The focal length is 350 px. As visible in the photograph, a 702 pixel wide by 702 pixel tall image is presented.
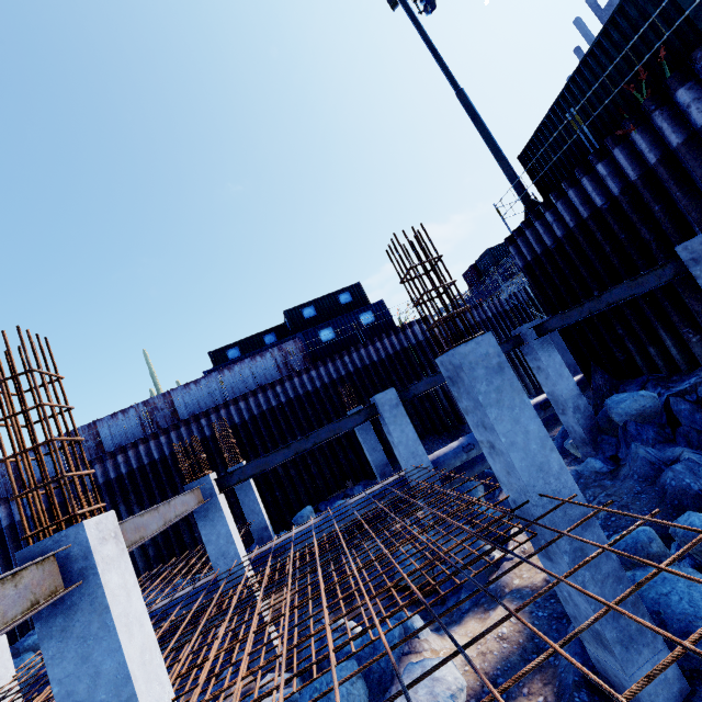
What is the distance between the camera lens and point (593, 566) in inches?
159

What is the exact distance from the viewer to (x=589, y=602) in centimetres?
394

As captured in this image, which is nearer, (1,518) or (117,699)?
(117,699)

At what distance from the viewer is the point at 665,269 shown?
6672 millimetres

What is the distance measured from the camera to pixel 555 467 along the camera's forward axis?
4266 millimetres

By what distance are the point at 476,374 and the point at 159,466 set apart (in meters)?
17.2

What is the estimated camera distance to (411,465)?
8.84 meters

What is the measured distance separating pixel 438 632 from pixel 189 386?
1740 centimetres

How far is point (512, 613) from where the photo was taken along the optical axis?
253 cm

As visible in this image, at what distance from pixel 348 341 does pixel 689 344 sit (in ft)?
52.5

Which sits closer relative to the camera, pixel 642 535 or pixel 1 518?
pixel 642 535

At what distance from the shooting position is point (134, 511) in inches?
641

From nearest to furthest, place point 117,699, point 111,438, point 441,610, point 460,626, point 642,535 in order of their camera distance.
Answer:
point 117,699 < point 642,535 < point 460,626 < point 441,610 < point 111,438

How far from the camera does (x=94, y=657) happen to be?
3215 millimetres

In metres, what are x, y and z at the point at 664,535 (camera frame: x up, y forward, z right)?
(-3.12, 5.93, 5.29)

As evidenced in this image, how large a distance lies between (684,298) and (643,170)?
3.24 meters

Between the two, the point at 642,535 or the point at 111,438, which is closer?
the point at 642,535

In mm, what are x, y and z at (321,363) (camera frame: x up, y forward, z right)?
(-692, 19250, -1594)

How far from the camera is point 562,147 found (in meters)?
11.4

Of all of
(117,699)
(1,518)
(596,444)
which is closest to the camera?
(117,699)

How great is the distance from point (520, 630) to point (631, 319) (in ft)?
27.7

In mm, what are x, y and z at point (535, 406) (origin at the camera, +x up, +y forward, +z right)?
(-1896, 12016, 6327)

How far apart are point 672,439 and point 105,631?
10739mm
